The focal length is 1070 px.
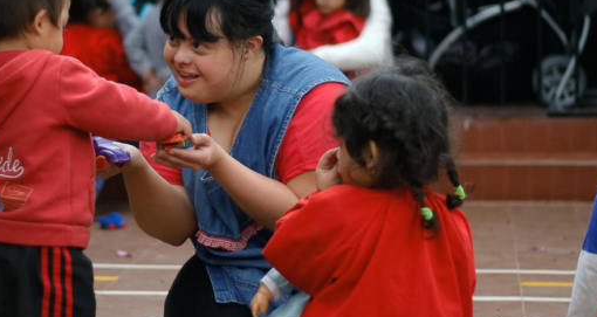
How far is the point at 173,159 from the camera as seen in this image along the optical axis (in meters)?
2.68

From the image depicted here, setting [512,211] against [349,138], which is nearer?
[349,138]

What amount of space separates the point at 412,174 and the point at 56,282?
2.95ft

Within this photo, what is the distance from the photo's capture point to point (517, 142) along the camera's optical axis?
648 centimetres

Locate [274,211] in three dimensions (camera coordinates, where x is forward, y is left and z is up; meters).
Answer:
(2.84, 0.06, -0.14)

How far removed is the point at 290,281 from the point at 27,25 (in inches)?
35.0

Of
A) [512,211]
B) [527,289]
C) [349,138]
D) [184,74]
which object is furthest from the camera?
[512,211]

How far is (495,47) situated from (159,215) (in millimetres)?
4727

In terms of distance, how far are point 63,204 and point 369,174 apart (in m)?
0.74

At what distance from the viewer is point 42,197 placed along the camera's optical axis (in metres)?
2.57

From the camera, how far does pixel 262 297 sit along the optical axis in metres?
2.63

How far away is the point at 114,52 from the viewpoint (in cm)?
621

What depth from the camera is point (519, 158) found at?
632 cm

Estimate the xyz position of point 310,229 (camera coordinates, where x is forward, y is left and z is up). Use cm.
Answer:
(247, -3, -17)

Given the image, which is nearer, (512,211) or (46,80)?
(46,80)

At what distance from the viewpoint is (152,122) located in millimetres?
2599

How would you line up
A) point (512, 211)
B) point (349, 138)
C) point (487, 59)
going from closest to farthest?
point (349, 138) → point (512, 211) → point (487, 59)

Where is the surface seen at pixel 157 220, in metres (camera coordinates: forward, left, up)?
(3.02, 0.40, -0.18)

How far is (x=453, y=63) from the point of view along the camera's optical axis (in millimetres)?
7362

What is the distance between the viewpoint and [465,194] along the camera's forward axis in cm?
255

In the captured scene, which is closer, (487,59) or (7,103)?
(7,103)

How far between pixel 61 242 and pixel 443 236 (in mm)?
913

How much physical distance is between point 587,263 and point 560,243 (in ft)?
6.37
